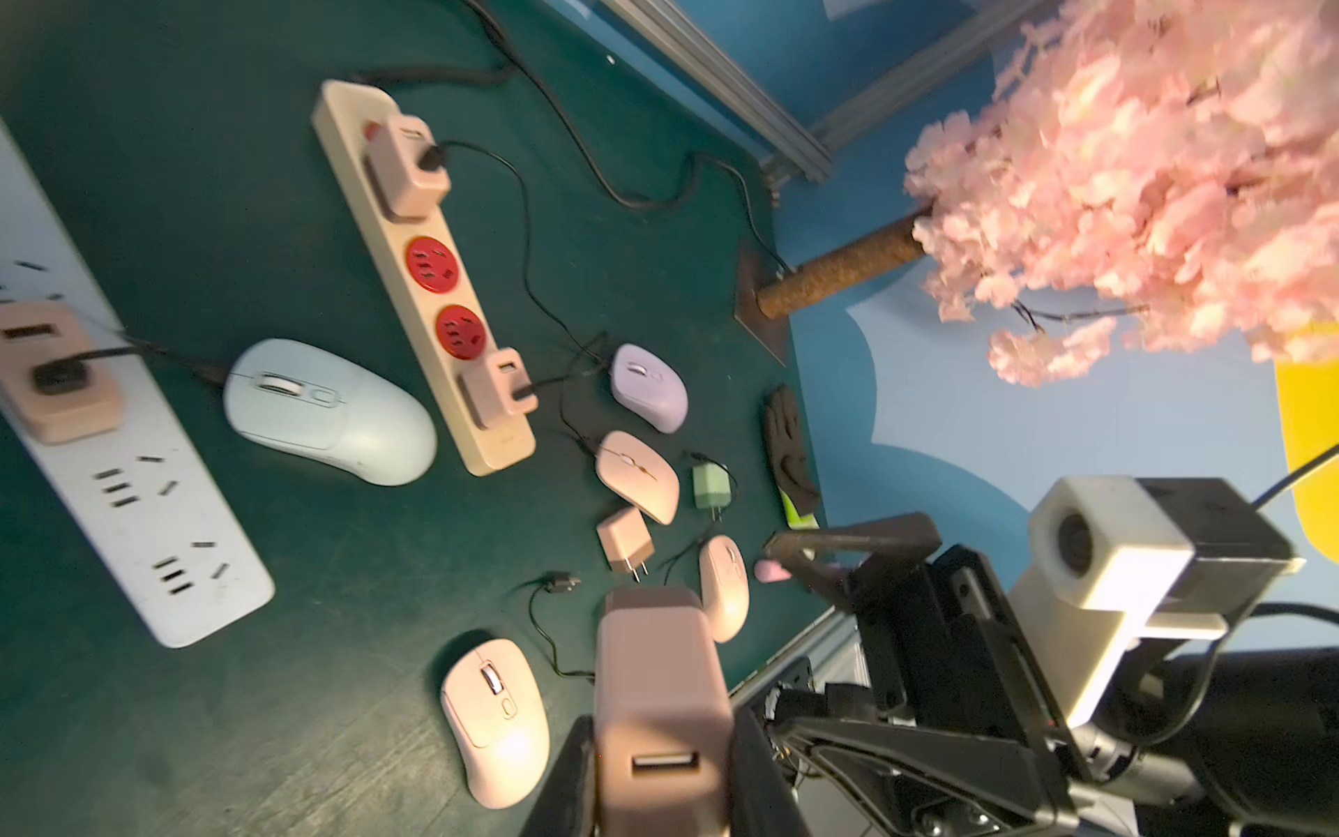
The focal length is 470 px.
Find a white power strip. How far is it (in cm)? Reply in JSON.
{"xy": [351, 106], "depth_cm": 29.4}
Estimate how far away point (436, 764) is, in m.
0.304
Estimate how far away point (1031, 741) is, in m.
0.168
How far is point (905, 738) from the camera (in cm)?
16.7
